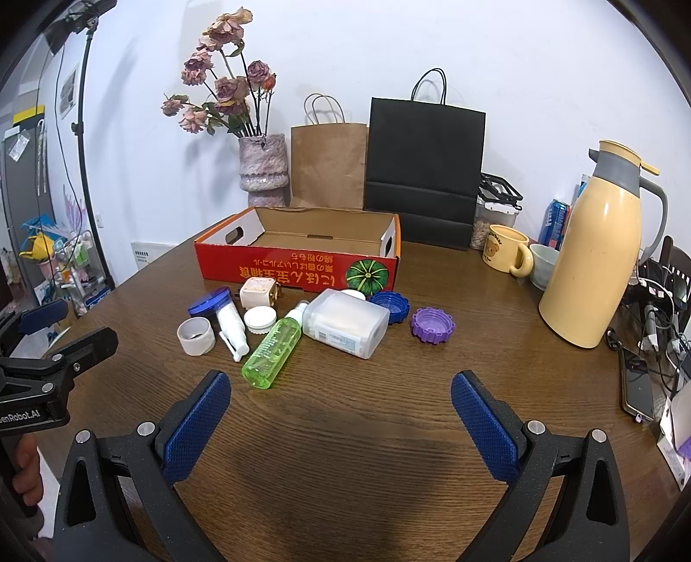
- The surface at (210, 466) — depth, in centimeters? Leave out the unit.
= 16.6
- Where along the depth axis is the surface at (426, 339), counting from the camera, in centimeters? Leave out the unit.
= 29.7
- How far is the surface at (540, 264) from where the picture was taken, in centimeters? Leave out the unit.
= 39.9
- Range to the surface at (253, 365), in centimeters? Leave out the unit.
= 23.3
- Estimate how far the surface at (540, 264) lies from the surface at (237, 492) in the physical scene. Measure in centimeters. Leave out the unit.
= 56.0
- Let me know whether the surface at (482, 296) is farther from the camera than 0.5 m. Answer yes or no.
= no
